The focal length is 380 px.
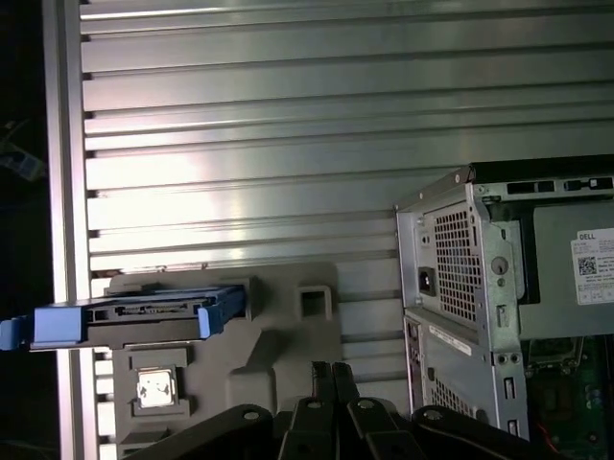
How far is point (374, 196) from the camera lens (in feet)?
1.242

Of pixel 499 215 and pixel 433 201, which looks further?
pixel 433 201

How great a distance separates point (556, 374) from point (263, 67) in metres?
0.411

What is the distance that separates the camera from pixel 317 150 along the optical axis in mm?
380

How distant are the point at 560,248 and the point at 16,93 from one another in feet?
5.021

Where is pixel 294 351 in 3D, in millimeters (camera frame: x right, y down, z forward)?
(-12, 112, 364)

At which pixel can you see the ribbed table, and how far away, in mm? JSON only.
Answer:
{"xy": [288, 97], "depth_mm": 382}

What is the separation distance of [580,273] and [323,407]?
18.9 cm

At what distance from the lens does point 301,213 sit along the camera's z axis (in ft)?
1.236

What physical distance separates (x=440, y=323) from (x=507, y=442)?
195mm

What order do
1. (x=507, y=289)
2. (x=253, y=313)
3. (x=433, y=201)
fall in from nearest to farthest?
(x=507, y=289) → (x=433, y=201) → (x=253, y=313)

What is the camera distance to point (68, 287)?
1.214 ft

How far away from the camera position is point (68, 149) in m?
0.377

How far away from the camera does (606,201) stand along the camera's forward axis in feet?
0.716

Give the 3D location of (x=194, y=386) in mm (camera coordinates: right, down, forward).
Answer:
(-107, 145, 359)

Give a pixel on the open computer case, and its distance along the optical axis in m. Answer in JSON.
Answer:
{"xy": [461, 278], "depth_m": 0.263}

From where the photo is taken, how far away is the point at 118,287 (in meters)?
0.345

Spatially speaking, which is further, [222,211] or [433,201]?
[222,211]

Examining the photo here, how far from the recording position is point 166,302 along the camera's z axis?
0.219 meters
